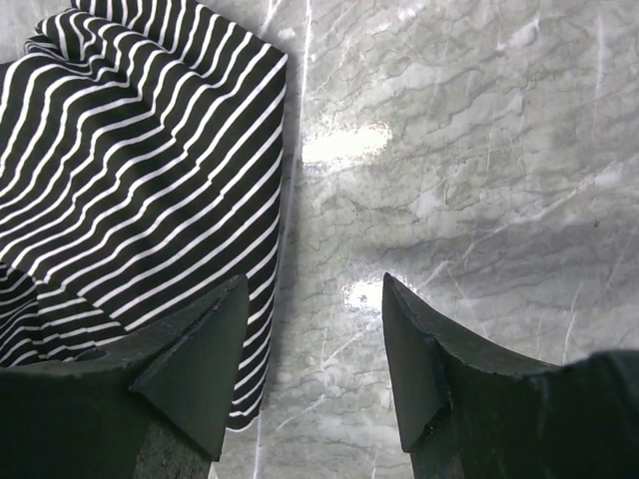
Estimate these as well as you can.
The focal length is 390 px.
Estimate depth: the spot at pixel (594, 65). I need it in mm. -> 148
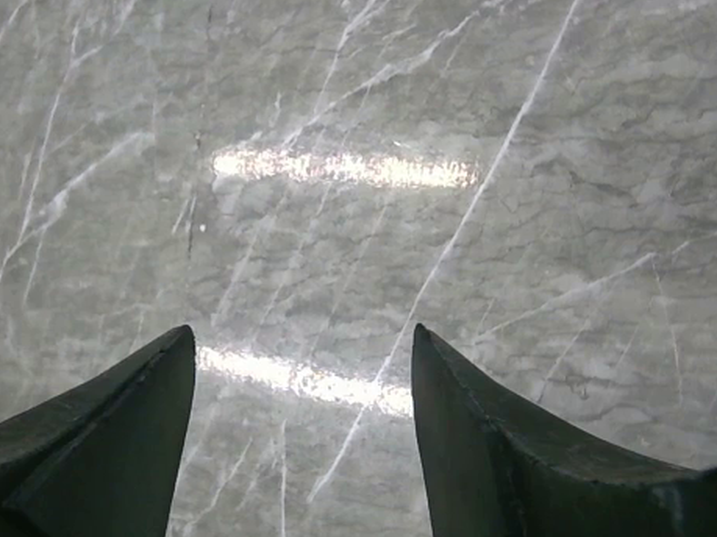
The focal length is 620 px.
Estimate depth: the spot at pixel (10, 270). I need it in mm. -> 433
